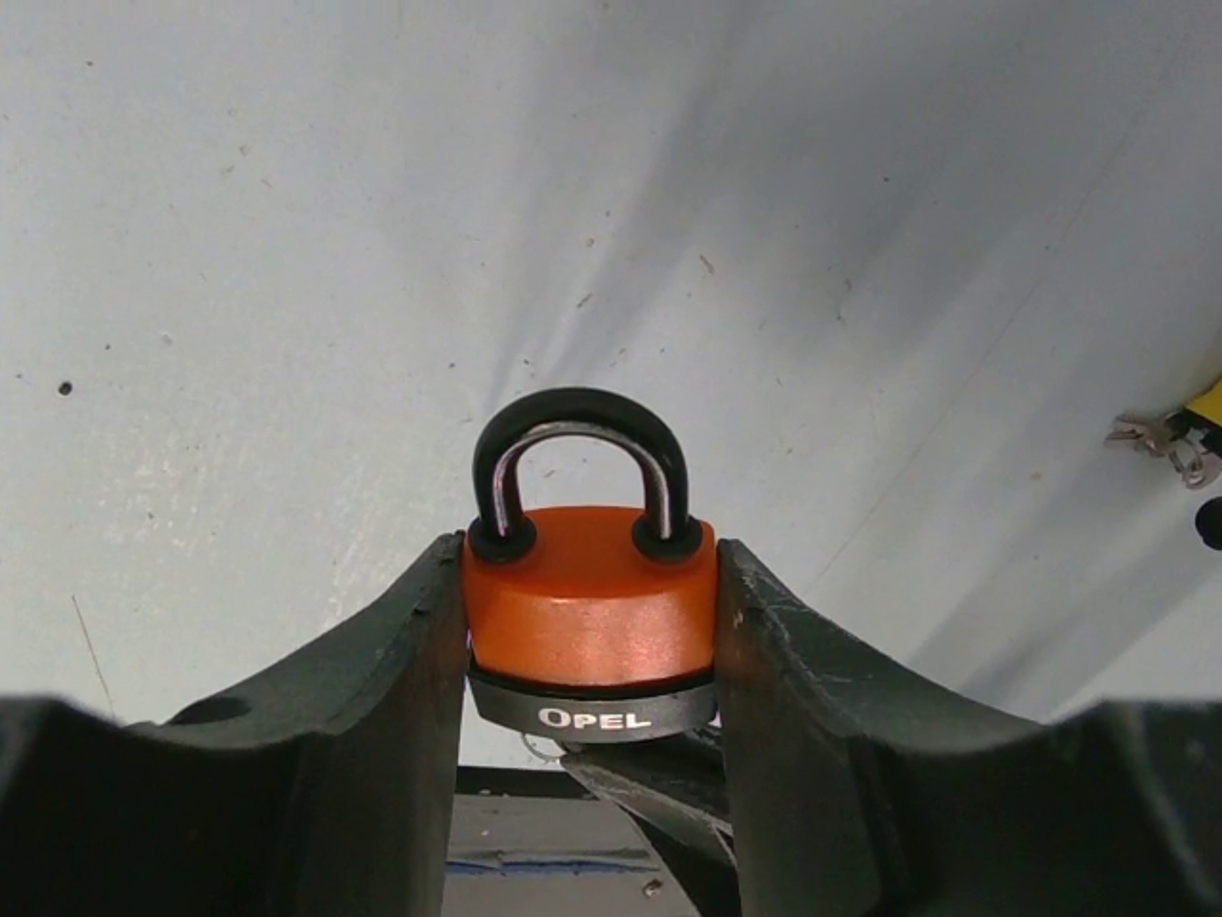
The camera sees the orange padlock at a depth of 5 inches.
